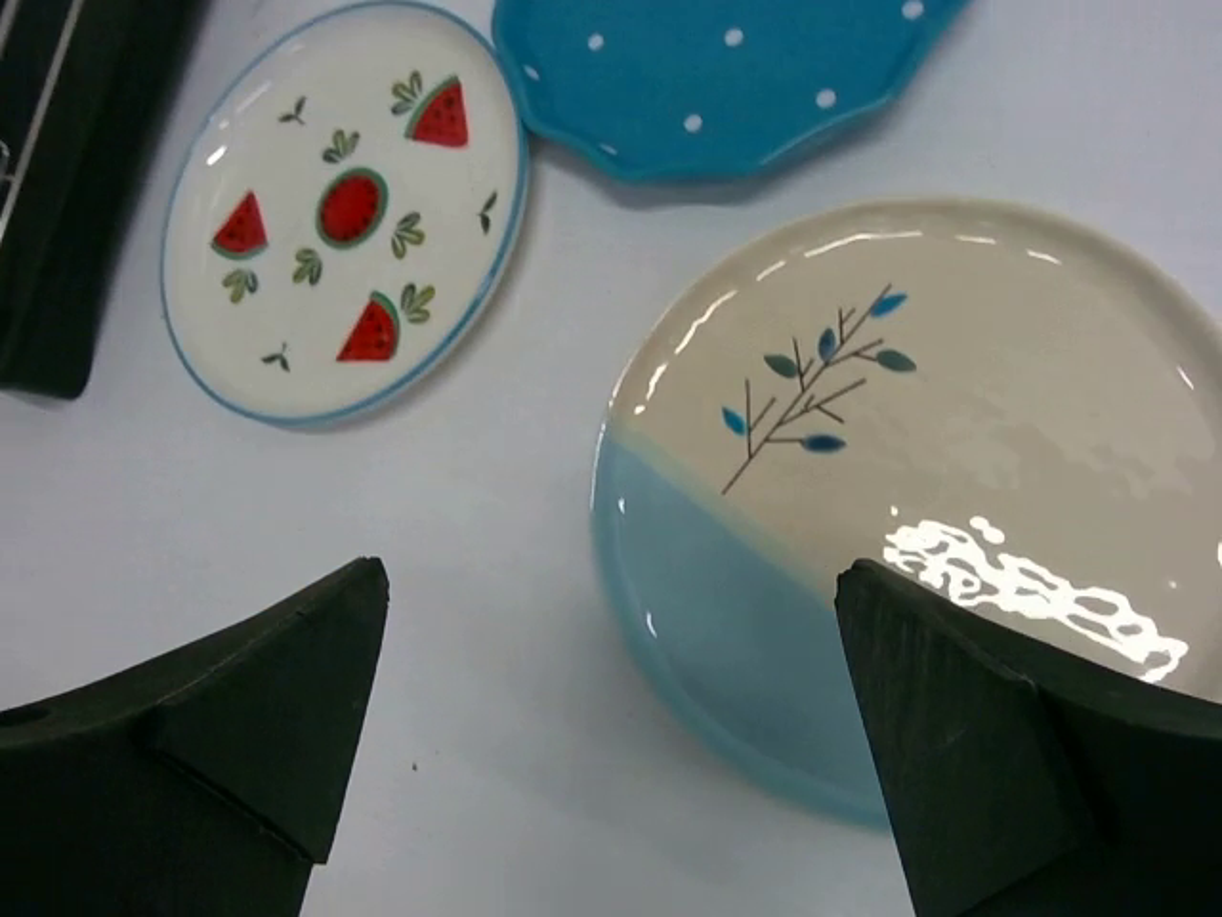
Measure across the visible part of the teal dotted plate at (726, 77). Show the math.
Actual size ≈ 15.2 cm
Edge pixels: (514, 90), (900, 90)
Size in the image = 900 - 514 = 386 px
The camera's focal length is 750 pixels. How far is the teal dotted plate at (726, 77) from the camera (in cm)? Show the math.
Distance = focal length × actual size / size in the image = 750 × 15.2 / 386 = 29.5 cm
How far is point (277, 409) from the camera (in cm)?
34.0
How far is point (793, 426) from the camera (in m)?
0.26
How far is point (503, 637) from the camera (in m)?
0.29
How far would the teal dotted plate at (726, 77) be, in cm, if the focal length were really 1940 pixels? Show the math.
Distance = focal length × actual size / size in the image = 1940 × 15.2 / 386 = 76.4 cm
